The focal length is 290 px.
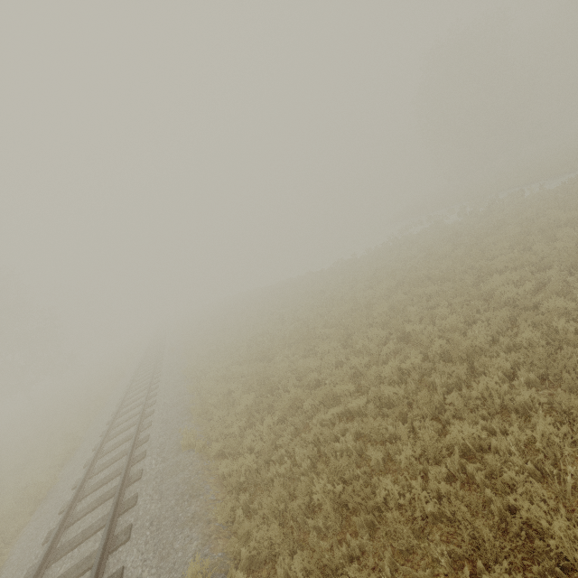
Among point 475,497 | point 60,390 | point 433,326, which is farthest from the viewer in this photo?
point 60,390

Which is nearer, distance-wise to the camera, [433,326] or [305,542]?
[305,542]

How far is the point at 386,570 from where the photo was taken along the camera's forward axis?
3.93 meters

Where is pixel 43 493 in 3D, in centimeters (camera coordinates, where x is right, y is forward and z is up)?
(-885, 1043, -738)

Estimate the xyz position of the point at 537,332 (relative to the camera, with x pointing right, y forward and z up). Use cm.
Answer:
(563, 654, -99)

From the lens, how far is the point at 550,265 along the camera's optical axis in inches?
378

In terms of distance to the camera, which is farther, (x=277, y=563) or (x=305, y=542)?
(x=305, y=542)

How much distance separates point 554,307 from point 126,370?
3123cm

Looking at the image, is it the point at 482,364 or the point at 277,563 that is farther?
the point at 482,364

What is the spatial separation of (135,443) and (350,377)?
7918 millimetres

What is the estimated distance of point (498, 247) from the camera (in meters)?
12.6

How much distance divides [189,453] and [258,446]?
2381mm

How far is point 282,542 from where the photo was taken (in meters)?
5.24

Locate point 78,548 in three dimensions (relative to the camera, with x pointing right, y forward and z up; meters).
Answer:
(-4.76, 6.52, -5.86)

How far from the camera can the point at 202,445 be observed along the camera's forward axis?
855cm

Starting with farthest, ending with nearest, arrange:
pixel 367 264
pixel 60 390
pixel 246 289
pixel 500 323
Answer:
pixel 246 289
pixel 60 390
pixel 367 264
pixel 500 323

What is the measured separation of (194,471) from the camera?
298 inches

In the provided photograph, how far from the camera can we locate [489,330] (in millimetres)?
7617

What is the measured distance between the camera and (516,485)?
4164mm
